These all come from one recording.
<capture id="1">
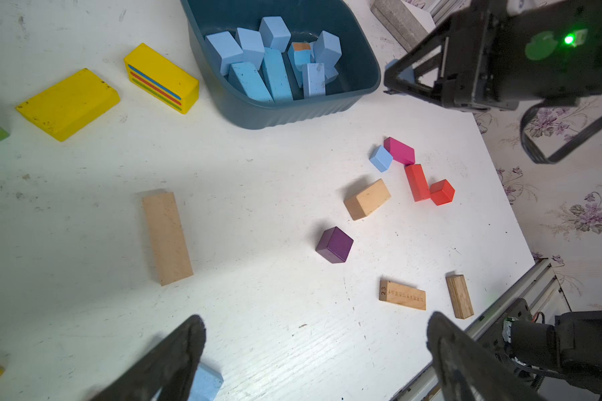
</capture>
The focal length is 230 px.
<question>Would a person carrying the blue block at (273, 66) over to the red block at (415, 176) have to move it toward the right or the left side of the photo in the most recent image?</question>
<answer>right</answer>
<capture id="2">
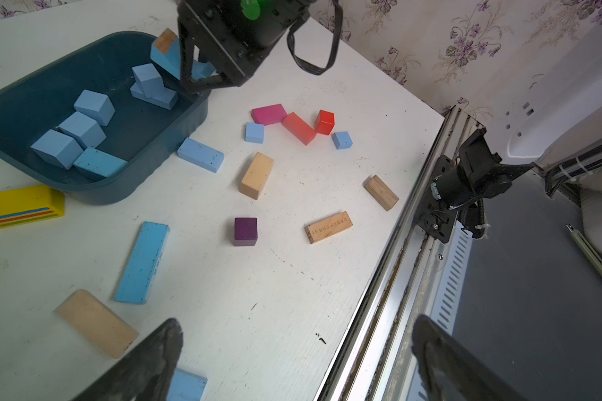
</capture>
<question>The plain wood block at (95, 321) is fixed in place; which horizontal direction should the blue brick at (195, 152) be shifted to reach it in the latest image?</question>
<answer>left</answer>
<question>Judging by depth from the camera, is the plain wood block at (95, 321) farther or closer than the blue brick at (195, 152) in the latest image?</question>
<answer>closer</answer>
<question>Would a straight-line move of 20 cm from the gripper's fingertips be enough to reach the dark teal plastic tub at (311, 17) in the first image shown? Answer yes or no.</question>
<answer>no</answer>
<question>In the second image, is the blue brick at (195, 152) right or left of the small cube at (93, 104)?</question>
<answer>right</answer>
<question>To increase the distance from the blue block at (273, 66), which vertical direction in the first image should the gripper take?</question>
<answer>down</answer>
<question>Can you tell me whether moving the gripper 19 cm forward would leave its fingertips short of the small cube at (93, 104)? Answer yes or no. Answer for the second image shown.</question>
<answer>yes</answer>
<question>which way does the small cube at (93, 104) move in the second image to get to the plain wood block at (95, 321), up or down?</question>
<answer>down</answer>
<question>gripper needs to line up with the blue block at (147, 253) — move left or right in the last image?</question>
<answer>left</answer>
